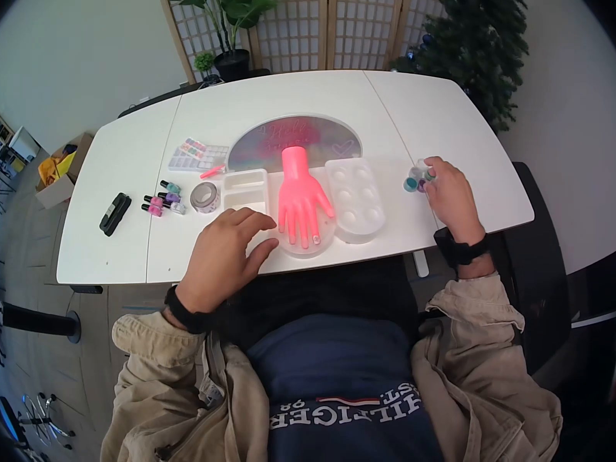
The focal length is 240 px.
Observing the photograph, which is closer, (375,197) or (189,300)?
(189,300)

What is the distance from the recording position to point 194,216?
442mm

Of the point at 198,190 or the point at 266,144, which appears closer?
the point at 266,144

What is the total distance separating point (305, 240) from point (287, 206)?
0.208 feet

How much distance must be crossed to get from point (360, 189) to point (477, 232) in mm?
222

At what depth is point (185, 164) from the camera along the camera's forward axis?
1.600ft

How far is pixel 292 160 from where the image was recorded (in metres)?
0.398

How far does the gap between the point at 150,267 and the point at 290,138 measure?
1.237 ft

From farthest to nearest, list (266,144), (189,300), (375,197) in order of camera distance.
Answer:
(375,197) → (266,144) → (189,300)

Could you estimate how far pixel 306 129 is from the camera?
0.360m

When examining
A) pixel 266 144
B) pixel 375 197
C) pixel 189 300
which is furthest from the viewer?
pixel 375 197

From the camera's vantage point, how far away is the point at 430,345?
0.408 metres

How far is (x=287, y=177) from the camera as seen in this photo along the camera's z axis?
0.394m

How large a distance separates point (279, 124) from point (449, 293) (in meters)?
0.393

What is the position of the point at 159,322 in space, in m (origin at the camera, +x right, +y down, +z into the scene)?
(-0.186, 0.118, 0.240)

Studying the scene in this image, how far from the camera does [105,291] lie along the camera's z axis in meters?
1.082

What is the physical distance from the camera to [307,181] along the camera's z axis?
1.280ft

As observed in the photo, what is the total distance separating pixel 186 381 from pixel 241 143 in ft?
1.281

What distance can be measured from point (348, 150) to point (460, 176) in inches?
8.27

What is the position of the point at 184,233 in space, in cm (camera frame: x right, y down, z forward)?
(-24.8, 0.5, 43.3)

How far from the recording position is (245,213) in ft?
0.991

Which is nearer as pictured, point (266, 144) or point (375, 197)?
point (266, 144)

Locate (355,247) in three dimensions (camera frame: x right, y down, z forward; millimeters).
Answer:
(84, 30, 416)
